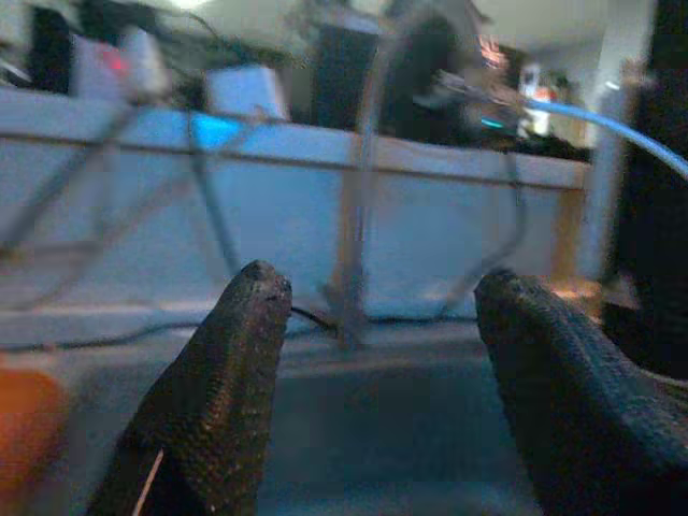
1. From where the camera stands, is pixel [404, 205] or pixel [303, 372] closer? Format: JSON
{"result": "pixel [303, 372]"}
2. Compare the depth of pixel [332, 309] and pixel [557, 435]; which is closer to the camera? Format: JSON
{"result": "pixel [557, 435]"}
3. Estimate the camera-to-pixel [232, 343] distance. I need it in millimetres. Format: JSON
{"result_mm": 70}
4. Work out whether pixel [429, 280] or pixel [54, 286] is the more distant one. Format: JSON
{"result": "pixel [429, 280]"}
